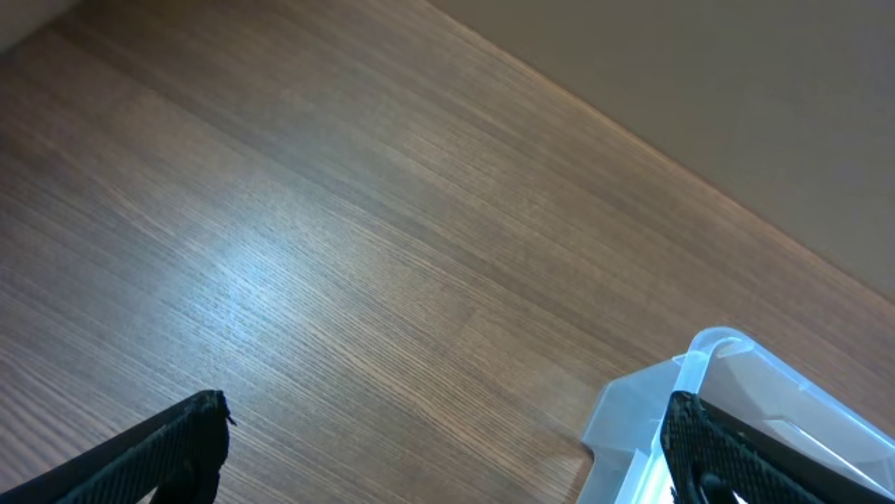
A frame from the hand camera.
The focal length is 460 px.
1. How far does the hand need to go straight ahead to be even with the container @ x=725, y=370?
approx. 6.7 in
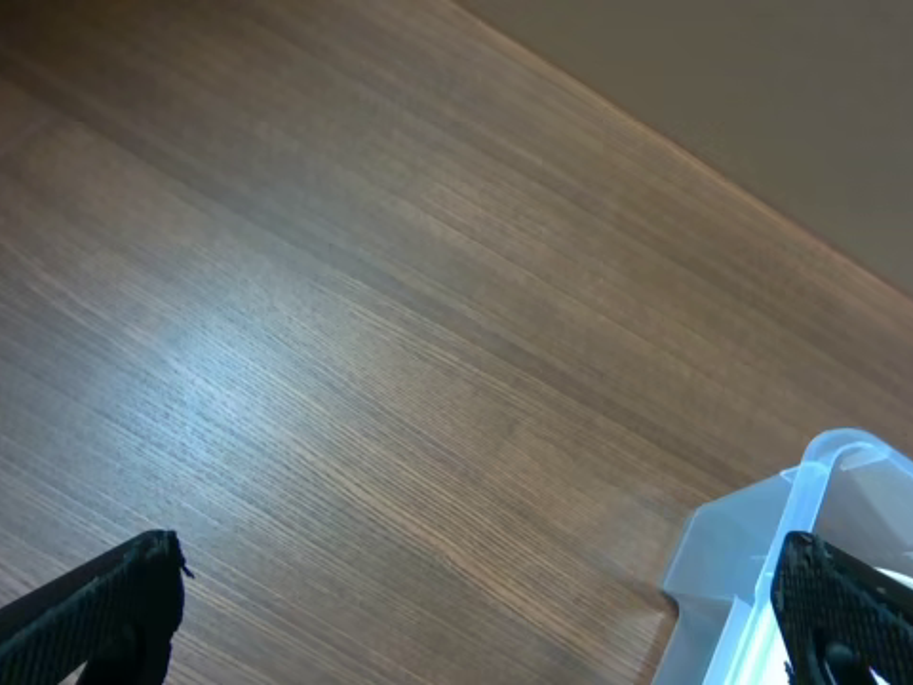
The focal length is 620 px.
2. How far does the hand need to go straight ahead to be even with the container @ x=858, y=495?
approx. 6.7 in
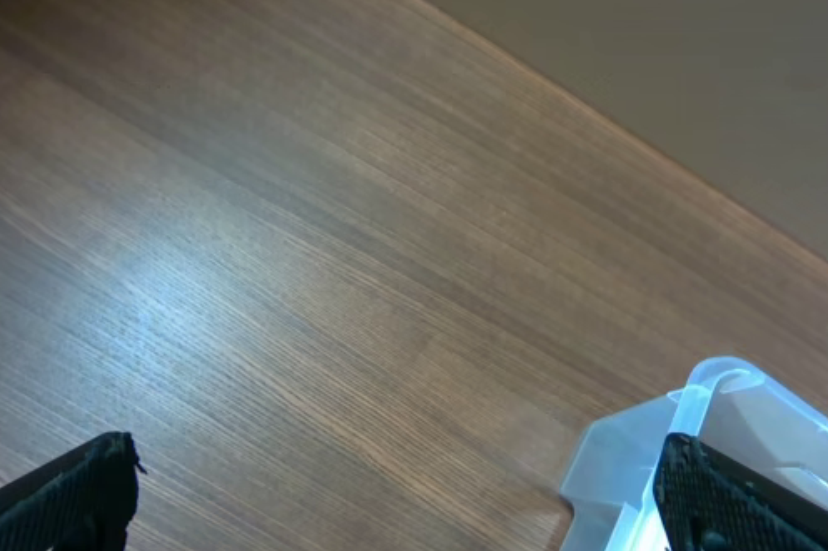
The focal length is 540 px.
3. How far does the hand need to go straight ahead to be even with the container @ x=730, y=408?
approx. 6.7 in
